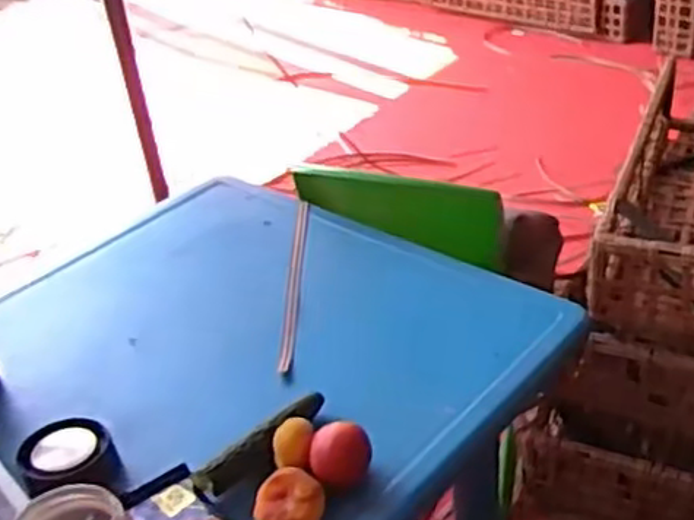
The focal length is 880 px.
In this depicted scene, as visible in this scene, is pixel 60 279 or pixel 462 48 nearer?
pixel 60 279

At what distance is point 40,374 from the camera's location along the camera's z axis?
2.995 feet

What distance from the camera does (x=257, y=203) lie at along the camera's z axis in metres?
1.126

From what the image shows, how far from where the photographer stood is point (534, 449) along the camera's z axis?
1.251 meters

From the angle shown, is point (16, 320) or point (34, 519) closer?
point (34, 519)

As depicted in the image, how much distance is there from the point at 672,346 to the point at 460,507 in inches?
15.62

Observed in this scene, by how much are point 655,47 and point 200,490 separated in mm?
2199

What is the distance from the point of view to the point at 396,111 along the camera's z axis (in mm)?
2316

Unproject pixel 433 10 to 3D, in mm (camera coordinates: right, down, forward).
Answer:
(283, -767, 2885)

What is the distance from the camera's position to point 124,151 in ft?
7.536

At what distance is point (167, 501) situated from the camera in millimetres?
751

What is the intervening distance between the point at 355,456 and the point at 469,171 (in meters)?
1.402

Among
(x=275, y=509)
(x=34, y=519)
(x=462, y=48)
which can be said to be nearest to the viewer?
(x=34, y=519)

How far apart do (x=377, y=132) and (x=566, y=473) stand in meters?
1.172

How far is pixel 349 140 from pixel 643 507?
121.2 cm

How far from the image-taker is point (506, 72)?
2497 mm

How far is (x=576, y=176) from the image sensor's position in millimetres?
2016

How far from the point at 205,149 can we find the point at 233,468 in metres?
1.350

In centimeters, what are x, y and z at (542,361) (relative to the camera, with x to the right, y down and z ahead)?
(19.7, 10.2, 87.2)

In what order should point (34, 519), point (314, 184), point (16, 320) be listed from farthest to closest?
1. point (314, 184)
2. point (16, 320)
3. point (34, 519)

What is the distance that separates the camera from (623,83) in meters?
2.344

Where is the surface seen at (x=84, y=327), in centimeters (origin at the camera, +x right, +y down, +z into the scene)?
(-25.9, 7.4, 96.8)

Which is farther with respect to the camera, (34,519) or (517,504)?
(517,504)
